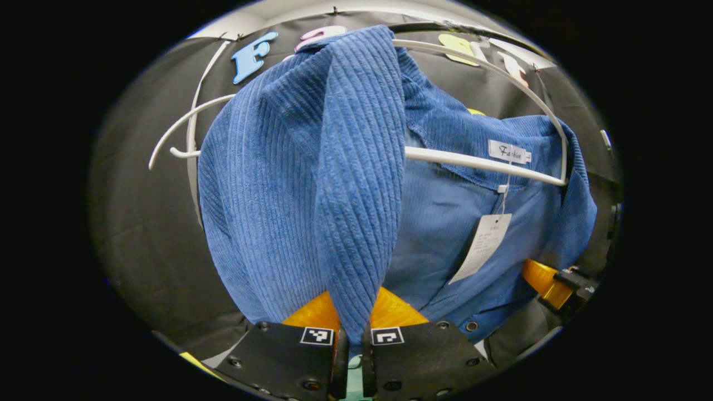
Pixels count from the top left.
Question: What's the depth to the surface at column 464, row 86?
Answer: I'd estimate 40.8 cm.

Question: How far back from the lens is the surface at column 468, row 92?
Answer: Around 41.5 cm.

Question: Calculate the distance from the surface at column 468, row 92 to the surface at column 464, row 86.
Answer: Around 2.8 cm.

